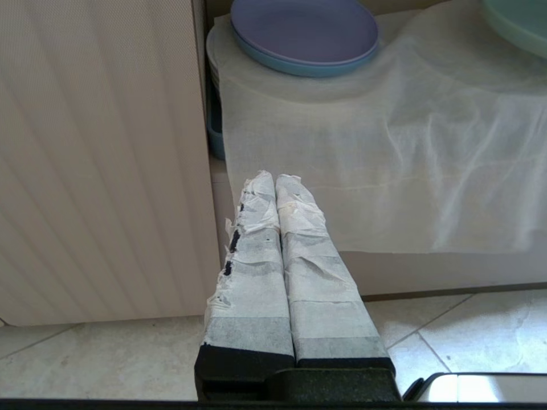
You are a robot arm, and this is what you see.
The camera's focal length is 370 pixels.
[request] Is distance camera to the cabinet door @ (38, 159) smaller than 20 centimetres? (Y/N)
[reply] N
